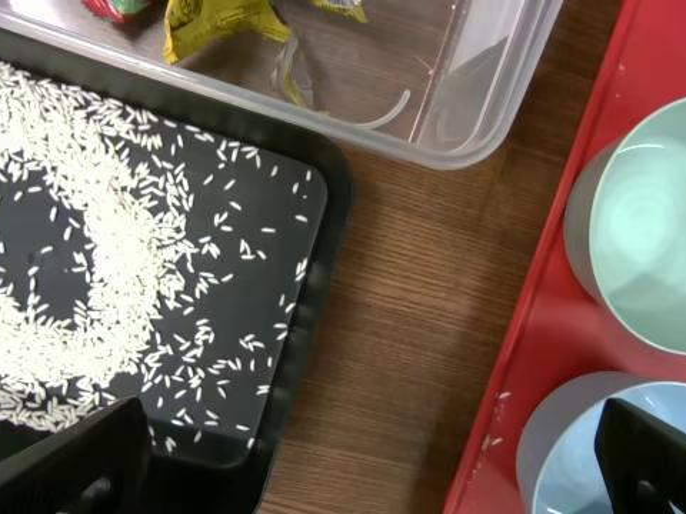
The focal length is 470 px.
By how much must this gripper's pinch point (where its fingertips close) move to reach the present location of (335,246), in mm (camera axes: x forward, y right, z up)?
(134, -9, 39)

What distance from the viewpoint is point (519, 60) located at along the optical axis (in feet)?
0.443

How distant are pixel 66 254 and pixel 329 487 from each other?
0.178 m

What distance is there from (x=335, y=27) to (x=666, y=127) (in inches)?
6.88

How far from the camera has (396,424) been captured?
0.820ft

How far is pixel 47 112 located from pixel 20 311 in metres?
0.095

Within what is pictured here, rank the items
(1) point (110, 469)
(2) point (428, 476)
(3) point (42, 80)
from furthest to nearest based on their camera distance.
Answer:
1. (2) point (428, 476)
2. (3) point (42, 80)
3. (1) point (110, 469)

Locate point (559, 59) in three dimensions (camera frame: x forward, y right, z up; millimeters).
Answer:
(233, 113, 103)

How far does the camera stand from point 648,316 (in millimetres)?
239

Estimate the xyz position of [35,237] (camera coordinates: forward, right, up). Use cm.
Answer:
(22.6, -14.3, 0.9)

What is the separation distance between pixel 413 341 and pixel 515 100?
0.145 metres

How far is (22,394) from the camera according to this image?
235 millimetres

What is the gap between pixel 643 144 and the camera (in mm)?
235

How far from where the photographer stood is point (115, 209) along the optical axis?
227mm

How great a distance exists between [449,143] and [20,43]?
193 millimetres

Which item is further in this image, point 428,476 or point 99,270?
point 428,476

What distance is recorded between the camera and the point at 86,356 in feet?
0.768

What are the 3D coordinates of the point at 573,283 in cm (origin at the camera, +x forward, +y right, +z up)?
(24.5, 12.7, -1.4)

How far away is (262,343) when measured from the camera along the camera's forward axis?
238mm

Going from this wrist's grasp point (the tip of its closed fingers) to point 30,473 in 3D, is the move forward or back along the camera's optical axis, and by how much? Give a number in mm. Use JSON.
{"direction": "back", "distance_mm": 27}

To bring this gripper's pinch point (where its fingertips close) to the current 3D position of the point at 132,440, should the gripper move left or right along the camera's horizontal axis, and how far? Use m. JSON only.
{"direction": "left", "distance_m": 0.047}

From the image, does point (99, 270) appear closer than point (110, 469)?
No

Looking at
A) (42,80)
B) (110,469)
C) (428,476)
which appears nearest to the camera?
(110,469)

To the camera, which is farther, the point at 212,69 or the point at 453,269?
the point at 453,269

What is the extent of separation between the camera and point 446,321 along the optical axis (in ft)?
0.804

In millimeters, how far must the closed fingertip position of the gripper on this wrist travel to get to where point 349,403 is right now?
159

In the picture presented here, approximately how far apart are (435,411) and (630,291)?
12.7 centimetres
